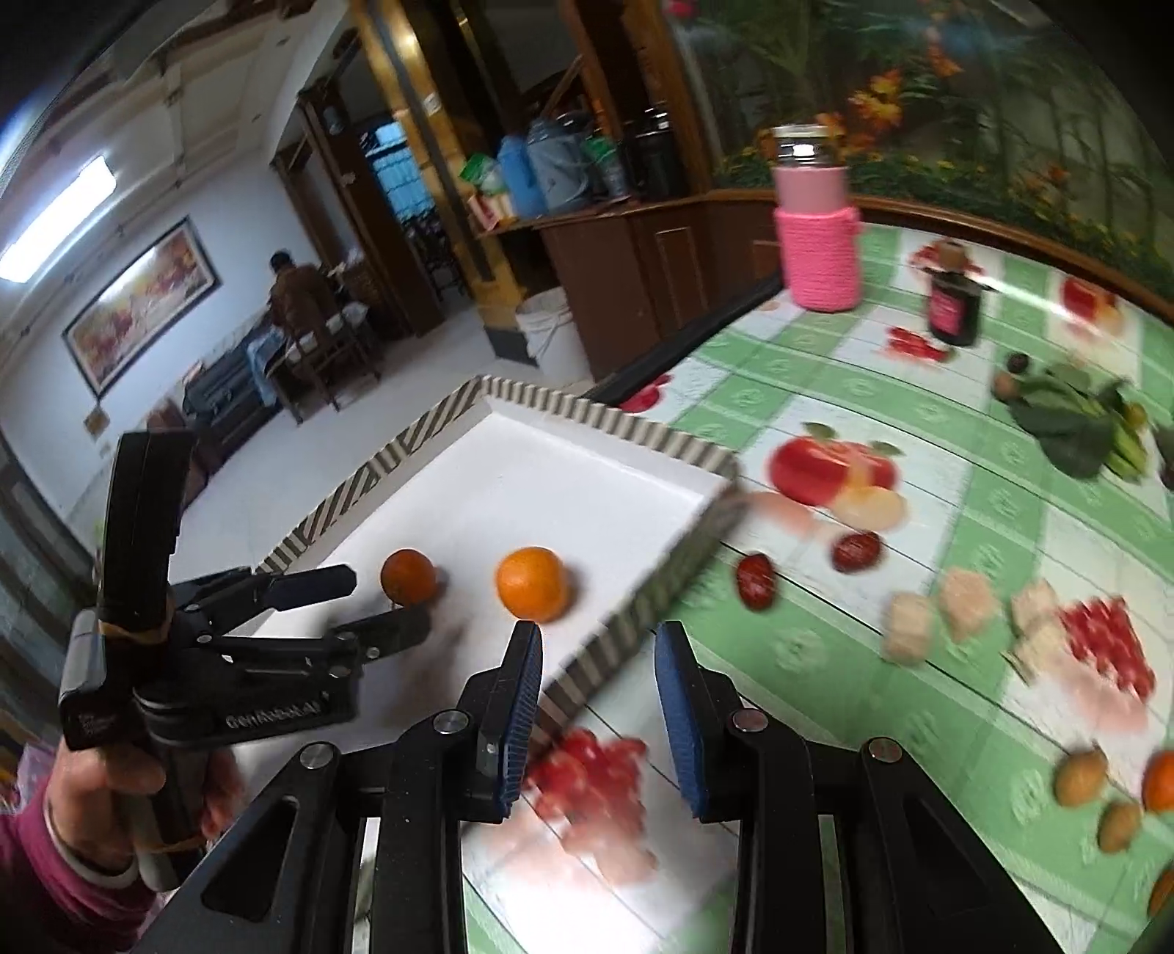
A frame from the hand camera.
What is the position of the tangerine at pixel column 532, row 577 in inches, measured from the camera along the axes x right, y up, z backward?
(-1.0, -1.0, -7.7)
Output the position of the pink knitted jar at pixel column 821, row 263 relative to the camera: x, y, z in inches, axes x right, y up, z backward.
(8.3, 9.3, -12.8)
